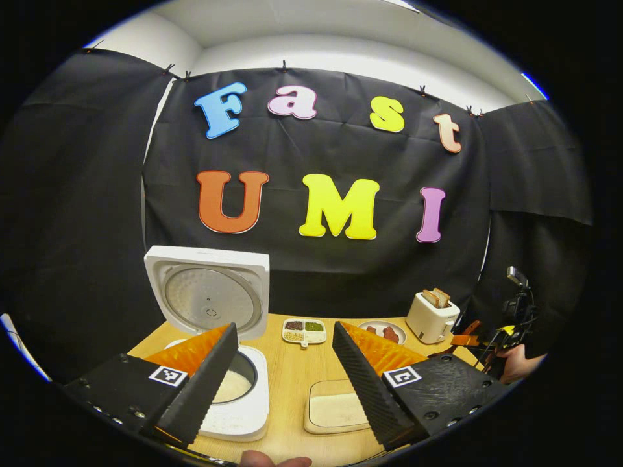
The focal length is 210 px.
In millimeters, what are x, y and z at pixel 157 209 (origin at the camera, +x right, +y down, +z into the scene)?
(-695, -131, 746)

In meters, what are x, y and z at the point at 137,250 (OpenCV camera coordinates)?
(-0.787, 0.082, 0.694)

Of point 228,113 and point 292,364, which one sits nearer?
point 292,364

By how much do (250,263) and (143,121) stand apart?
3.205ft

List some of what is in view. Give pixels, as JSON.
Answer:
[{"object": "rice cooker", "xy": [233, 395]}]

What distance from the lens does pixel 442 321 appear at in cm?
51.9

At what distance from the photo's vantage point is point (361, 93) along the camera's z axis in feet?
2.562

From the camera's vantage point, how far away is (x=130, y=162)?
58.9cm

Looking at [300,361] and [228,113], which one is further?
[228,113]

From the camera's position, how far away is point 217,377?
3.18 inches

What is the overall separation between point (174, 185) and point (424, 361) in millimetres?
1008

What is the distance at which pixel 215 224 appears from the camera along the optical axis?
813 millimetres

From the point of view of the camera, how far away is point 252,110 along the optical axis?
765mm

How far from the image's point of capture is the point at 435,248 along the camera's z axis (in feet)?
2.888

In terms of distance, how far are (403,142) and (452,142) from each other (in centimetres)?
29.1

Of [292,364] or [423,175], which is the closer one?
[292,364]

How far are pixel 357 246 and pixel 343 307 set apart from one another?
33.0 cm

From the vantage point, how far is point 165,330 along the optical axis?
478 millimetres
